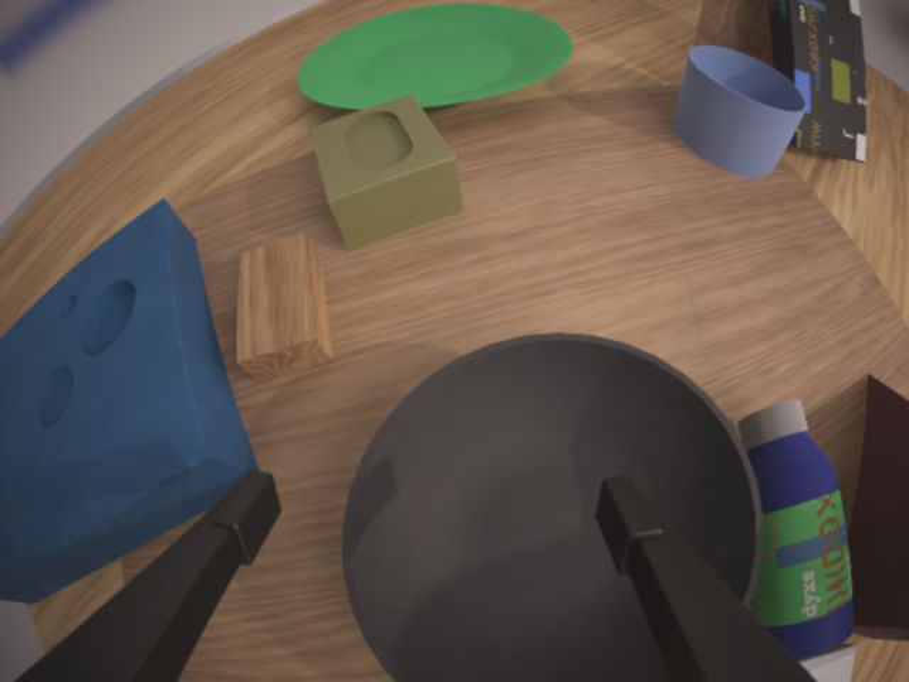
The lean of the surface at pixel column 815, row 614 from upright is 67°.
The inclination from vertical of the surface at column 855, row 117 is 36°.
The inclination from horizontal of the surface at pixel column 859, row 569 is 90°.
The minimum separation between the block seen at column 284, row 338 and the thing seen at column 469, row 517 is 6 centimeters.
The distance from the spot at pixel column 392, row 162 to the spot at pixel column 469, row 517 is 18 centimeters.
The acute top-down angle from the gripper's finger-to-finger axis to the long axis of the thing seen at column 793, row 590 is 87°.
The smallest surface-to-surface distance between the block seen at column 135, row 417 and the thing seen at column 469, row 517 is 6 centimeters.
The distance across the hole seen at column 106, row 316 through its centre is 5 centimeters.
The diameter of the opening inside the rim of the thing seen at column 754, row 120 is 9 centimeters.
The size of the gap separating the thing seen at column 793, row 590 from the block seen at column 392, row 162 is 18 centimeters.
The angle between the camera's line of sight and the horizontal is 62°.
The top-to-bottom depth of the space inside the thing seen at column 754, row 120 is 6 centimeters.
